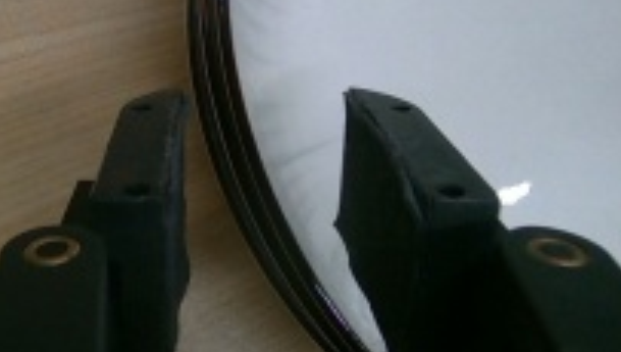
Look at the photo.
[INFO] the spot at (567, 218) depth: 0.216 m
[INFO] direct distance the spot at (478, 16)–the spot at (279, 221): 0.116 m
[INFO] the spot at (457, 163) depth from viewpoint: 0.086 m
[INFO] camera proximity the spot at (1, 4) vs the spot at (478, 16): the spot at (1, 4)
[INFO] range to the spot at (383, 142): 0.091 m
[INFO] lens-to-spot at (279, 221) distance: 0.117 m
[INFO] sensor-to-spot at (613, 93) distance: 0.229 m
[INFO] spatial distance the spot at (613, 93) to the spot at (457, 163): 0.165 m
